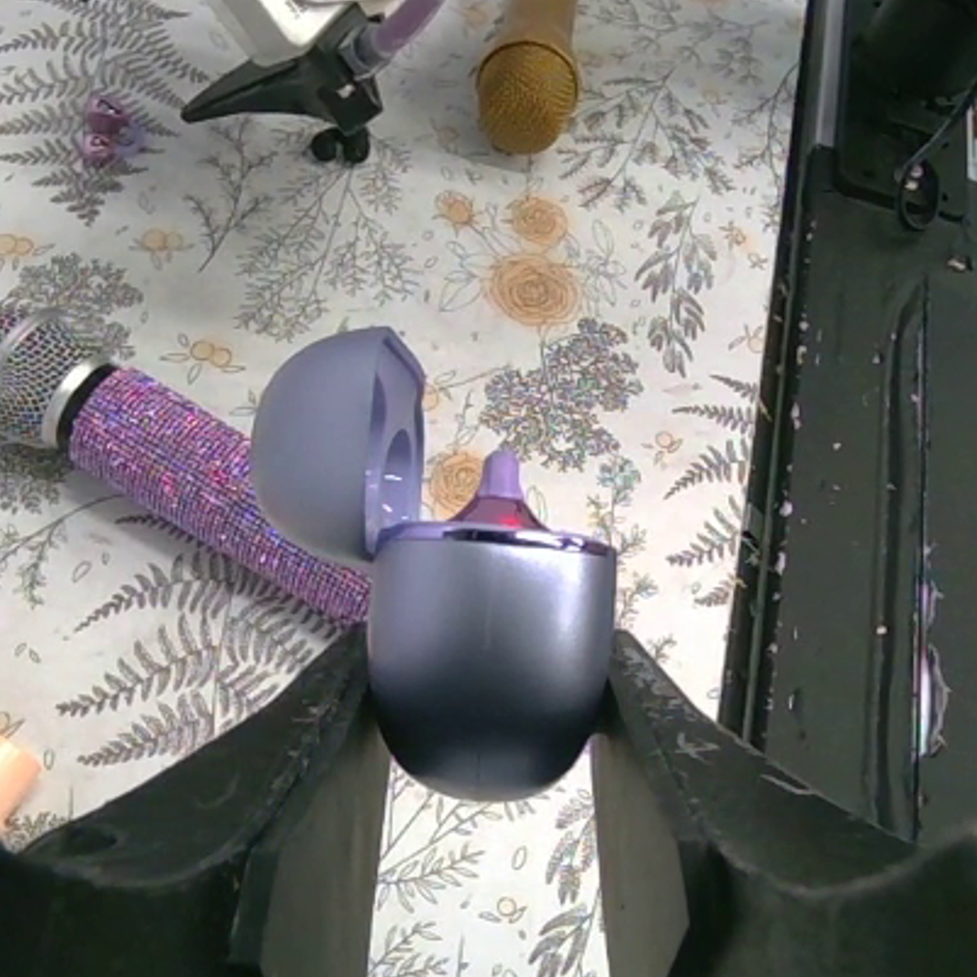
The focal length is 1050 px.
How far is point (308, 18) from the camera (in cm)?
31.5
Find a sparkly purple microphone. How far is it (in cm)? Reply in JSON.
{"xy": [45, 393], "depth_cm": 35.7}
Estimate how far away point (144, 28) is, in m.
0.500
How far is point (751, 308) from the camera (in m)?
0.486
